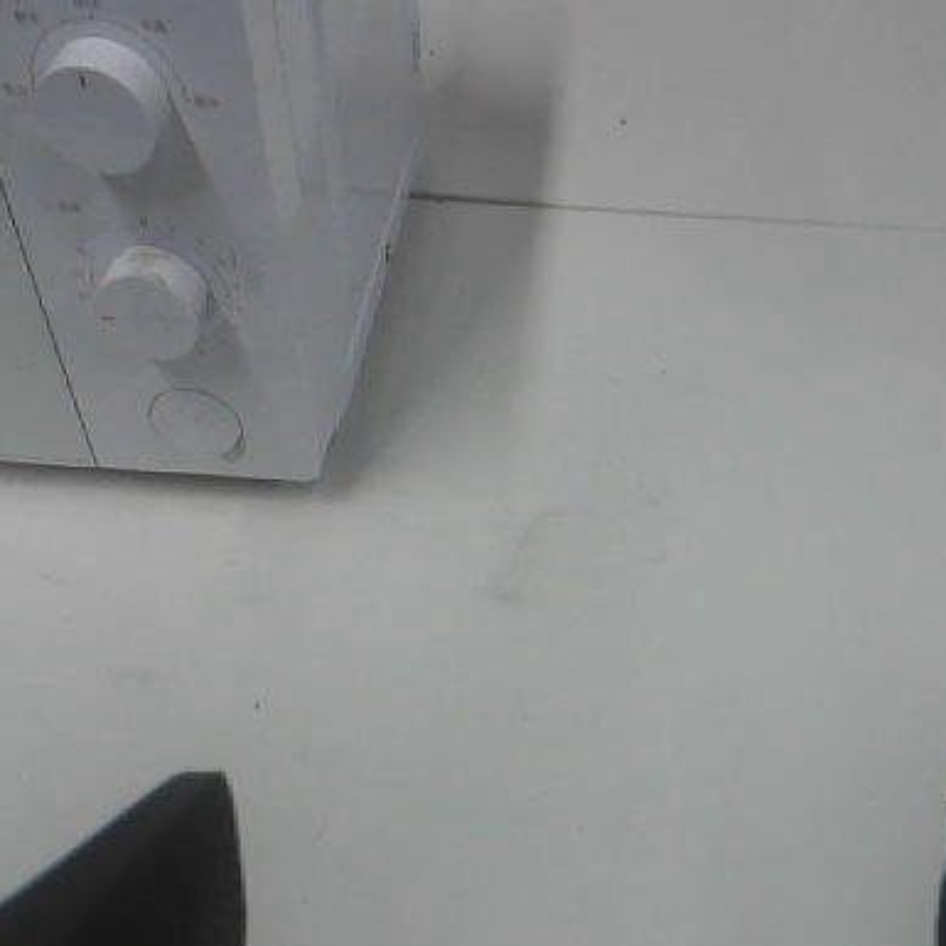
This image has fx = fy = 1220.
(1) Across and up/down, how far is the round button @ (104,109) from where the TCP is pointing? (in cm) Answer in JSON. Use signs: + is right and up.
Solution: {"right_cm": -14.1, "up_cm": 6.1}
